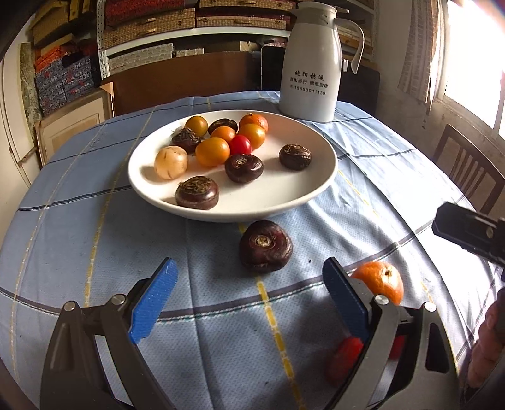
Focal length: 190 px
(1) If you slide a card upward over the picture from the bottom, which of the dark brown fruit at pixel (265, 249) or the white thermos jug disappears later?
Solution: the white thermos jug
(2) If detections are sorted by top-left-origin y in ascending order, which comes first, the dark brown fruit at pixel (265, 249) or the white thermos jug?
Solution: the white thermos jug
(3) Considering only the white thermos jug and the dark brown fruit at pixel (265, 249), is the white thermos jug in the background or the foreground?
Solution: the background
